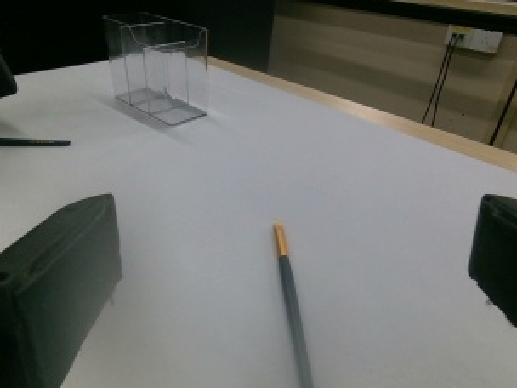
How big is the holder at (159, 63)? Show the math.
Physical size ≈ 12.5 cm
Opposite edges: (156, 16), (156, 118)
Apparent size = 118 − 16 = 102 px
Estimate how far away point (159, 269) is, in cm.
23.8
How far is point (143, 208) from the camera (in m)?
0.291
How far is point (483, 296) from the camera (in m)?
0.230
